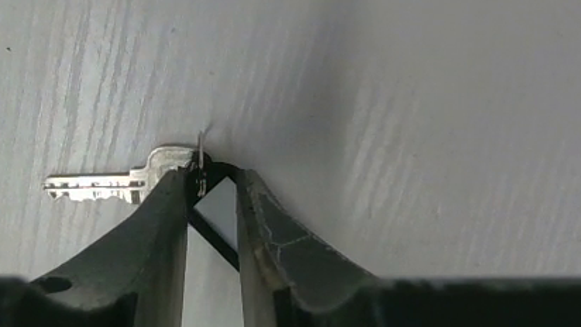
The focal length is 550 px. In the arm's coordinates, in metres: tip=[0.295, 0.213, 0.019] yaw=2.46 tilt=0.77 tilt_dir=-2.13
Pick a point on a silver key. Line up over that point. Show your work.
Silver key: pixel (103, 186)
Going straight down, the gripper lands at: (215, 172)
Gap right in the image ≈ -0.034 m
Gap up in the image ≈ -0.006 m
Image right, in the arm's axes = (cos(yaw), sin(yaw)) = (cos(2.46), sin(2.46)) = (-0.777, 0.630)
Image up, in the arm's axes = (-sin(yaw), cos(yaw)) = (-0.630, -0.777)
Move = gap right · image right + gap up · image up = -0.034 · (-0.777, 0.630) + (-0.006) · (-0.630, -0.777) = (0.030, -0.017) m
Goal = tip + move = (0.295, 0.213) + (0.030, -0.017) = (0.325, 0.196) m
Length of the move = √(0.030² + (-0.017)²) = 0.034 m
Lined up to begin with (within 0.02 m)? 0.034 ≥ 0.02, so no
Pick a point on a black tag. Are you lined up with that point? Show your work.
Black tag: pixel (217, 236)
Going straight down, the gripper lands at: (215, 172)
Gap right in the image ≈ 0.001 m
Gap up in the image ≈ -0.020 m
Image right, in the arm's axes = (cos(yaw), sin(yaw)) = (cos(2.46), sin(2.46)) = (-0.777, 0.630)
Image up, in the arm's axes = (-sin(yaw), cos(yaw)) = (-0.630, -0.777)
Move = gap right · image right + gap up · image up = 0.001 · (-0.777, 0.630) + (-0.020) · (-0.630, -0.777) = (0.012, 0.016) m
Goal = tip + move = (0.295, 0.213) + (0.012, 0.016) = (0.307, 0.229) m
Length of the move = √(0.012² + 0.016²) = 0.02000 m
Lined up (within 0.02 m)? 0.02000 ≥ 0.02, so no
